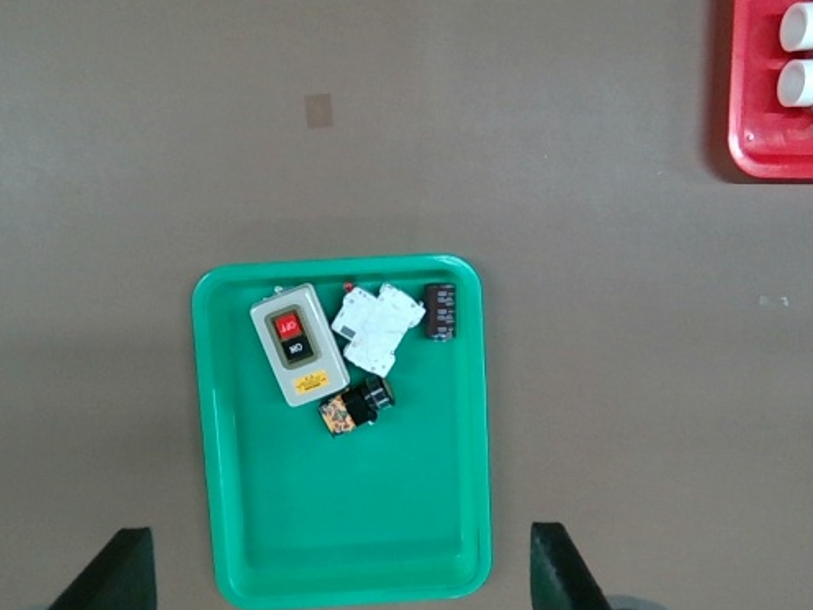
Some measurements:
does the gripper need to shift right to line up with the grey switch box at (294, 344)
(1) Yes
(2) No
2
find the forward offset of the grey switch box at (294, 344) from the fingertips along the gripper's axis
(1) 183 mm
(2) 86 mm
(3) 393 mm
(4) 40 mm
3
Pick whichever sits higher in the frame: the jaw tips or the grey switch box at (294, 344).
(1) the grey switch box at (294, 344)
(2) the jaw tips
1
